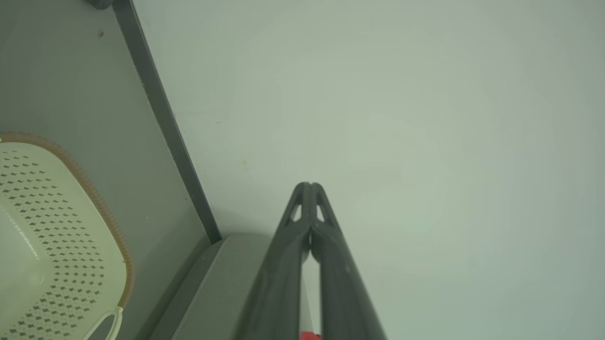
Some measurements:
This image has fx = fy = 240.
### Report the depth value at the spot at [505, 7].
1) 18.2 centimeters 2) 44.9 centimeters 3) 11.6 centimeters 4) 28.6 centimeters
2

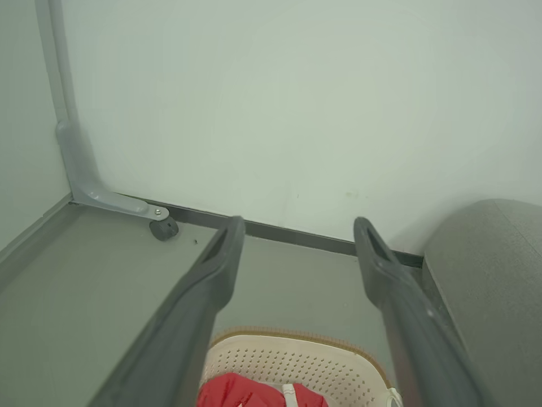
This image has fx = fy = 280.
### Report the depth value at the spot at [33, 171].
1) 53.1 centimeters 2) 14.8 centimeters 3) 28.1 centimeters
1

